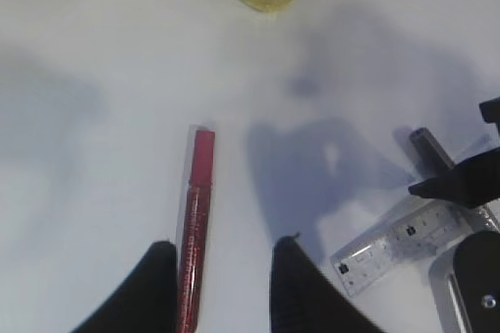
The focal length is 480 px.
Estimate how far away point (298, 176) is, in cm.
29.9
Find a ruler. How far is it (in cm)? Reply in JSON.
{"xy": [417, 236], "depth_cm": 31.3}
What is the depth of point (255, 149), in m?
0.294
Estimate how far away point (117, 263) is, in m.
0.276
